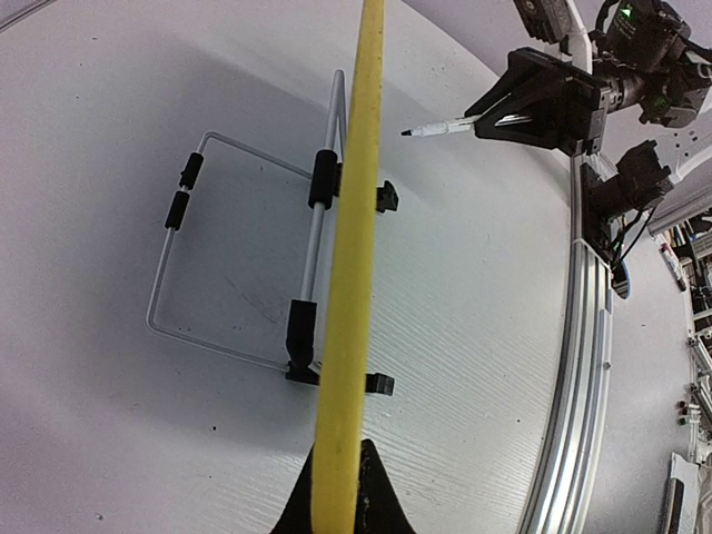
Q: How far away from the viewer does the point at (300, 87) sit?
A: The camera is 34.8 centimeters from the point at (300, 87).
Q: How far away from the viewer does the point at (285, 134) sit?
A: The camera is 31.8 centimeters from the point at (285, 134).
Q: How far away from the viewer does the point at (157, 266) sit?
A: The camera is 23.0 centimeters from the point at (157, 266).
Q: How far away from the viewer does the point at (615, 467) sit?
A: The camera is 35.5 centimeters from the point at (615, 467).
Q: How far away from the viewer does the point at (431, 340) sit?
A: The camera is 30.9 centimeters from the point at (431, 340).
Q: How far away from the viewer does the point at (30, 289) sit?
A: The camera is 18.4 centimeters from the point at (30, 289).
